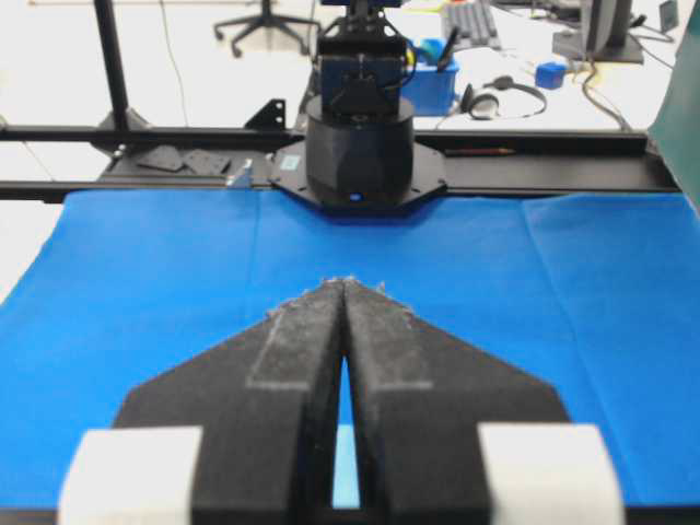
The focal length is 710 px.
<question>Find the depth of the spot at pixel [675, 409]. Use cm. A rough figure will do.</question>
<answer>Depth: 53 cm.</answer>
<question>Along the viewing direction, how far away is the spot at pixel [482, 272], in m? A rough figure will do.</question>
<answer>It's about 0.68 m away.</answer>
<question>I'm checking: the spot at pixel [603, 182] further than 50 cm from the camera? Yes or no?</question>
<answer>yes</answer>
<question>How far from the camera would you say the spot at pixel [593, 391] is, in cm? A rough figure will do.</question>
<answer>About 55 cm.</answer>
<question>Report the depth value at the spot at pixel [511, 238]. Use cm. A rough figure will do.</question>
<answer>About 74 cm.</answer>
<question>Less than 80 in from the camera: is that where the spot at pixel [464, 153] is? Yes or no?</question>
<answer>yes</answer>
